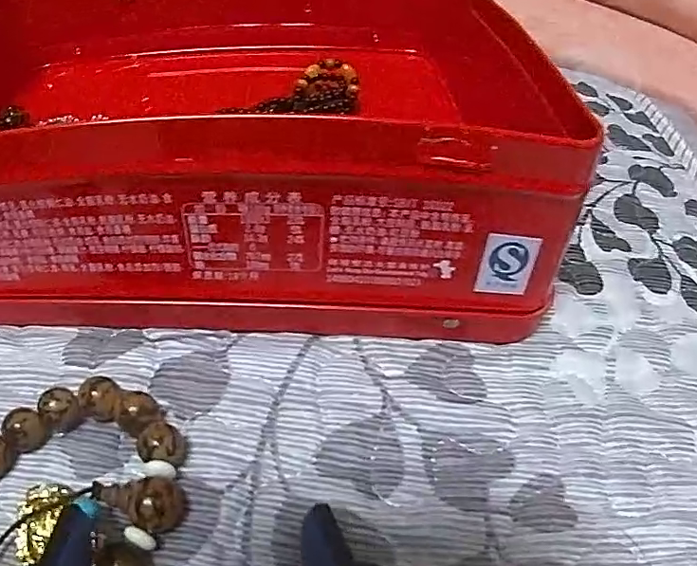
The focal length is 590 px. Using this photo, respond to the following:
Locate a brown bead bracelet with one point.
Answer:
(25, 431)

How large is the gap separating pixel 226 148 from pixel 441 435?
8.7 centimetres

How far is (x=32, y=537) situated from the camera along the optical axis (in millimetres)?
107

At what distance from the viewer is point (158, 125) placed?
0.118 meters

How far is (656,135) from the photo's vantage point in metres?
0.298

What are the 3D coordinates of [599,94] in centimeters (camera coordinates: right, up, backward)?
(15.9, 11.8, -32.3)

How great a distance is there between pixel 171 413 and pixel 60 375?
0.120 feet

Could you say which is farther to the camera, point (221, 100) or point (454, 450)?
point (221, 100)

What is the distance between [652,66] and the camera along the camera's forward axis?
23.83 inches

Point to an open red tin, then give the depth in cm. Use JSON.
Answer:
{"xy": [194, 231], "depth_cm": 13.9}

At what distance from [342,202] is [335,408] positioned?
0.052 meters

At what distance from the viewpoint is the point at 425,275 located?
0.496 feet

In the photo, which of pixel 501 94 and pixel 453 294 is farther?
pixel 501 94

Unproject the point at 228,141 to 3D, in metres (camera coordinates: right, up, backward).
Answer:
(-0.025, 0.031, -0.122)

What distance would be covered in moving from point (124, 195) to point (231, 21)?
22.1 centimetres

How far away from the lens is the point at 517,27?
18.8cm

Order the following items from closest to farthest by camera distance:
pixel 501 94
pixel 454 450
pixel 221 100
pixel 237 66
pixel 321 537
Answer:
pixel 321 537, pixel 454 450, pixel 501 94, pixel 221 100, pixel 237 66

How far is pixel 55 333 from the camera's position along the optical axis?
0.520 ft

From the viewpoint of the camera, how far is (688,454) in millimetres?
147
